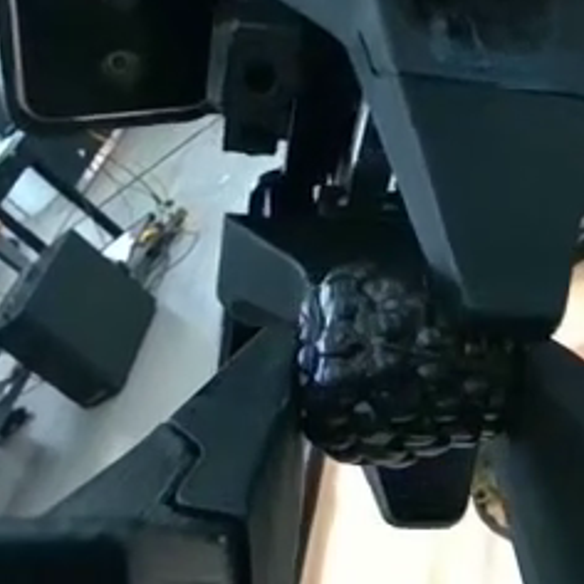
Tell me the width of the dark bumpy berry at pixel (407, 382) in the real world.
I'd estimate 2.4 centimeters.

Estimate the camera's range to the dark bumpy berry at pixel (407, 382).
8.7 centimeters, roughly.

